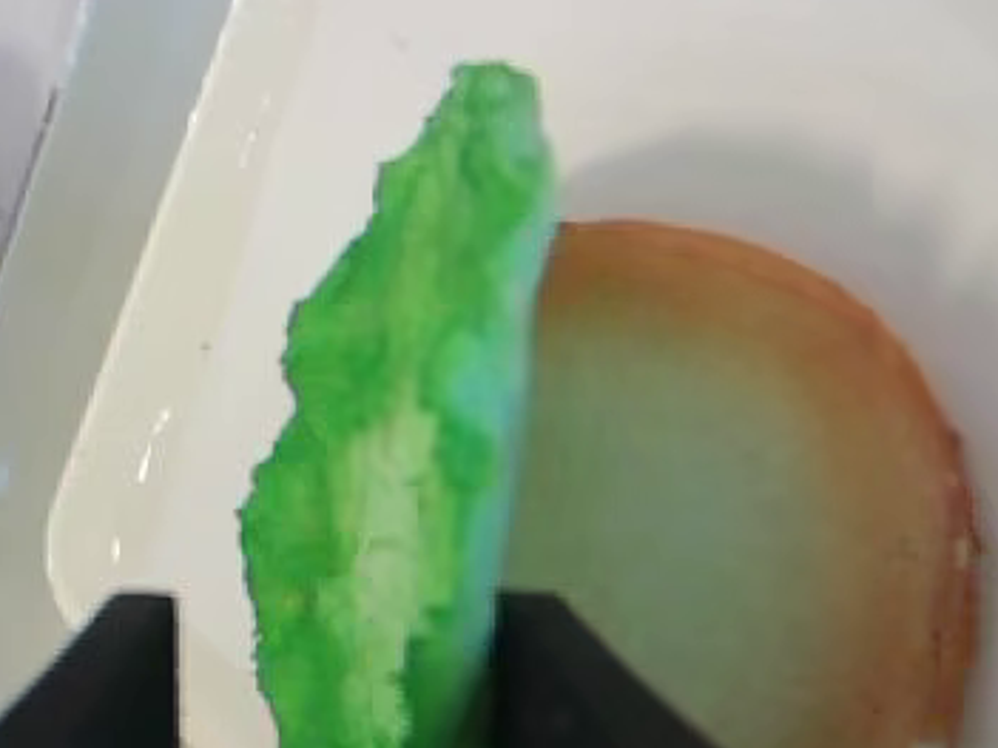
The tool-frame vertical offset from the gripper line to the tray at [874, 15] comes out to 48 mm up.
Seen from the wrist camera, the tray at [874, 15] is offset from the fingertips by 71 mm right.
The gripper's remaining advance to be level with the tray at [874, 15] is 82 mm.
